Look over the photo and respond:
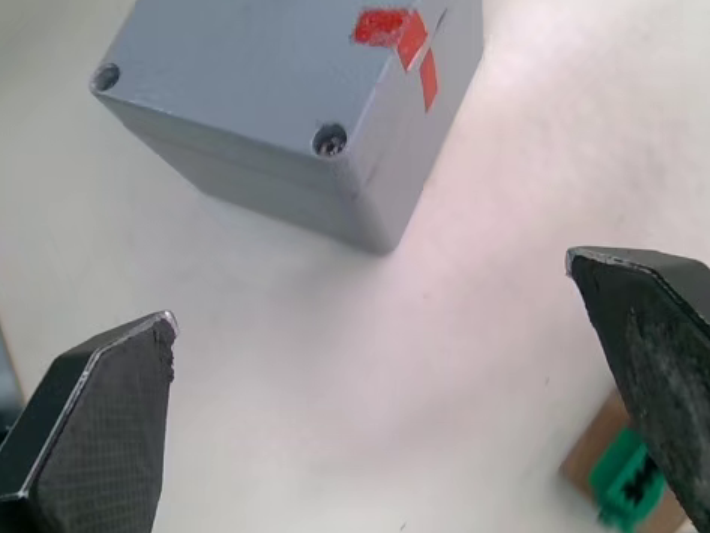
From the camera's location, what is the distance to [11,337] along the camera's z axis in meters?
0.18

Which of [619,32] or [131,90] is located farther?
[619,32]

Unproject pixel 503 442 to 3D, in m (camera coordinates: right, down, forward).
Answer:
(0.035, 0.042, 0.140)

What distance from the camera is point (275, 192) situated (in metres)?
0.14

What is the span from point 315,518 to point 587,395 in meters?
0.07

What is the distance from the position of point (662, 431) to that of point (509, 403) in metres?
0.06

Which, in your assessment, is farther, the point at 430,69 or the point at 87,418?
the point at 430,69

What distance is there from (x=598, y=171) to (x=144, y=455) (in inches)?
5.27

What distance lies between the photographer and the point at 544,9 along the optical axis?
180 millimetres

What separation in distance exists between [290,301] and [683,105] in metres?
0.12

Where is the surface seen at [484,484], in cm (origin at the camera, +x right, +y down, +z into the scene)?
(3.0, 5.1, 13.7)

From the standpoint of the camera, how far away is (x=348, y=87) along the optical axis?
0.11m

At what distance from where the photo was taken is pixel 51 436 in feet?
0.21

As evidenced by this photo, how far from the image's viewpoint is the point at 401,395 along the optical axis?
0.489ft

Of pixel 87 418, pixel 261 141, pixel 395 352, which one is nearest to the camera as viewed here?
pixel 87 418

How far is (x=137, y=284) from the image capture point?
0.17m

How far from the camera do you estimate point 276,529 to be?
0.464 feet
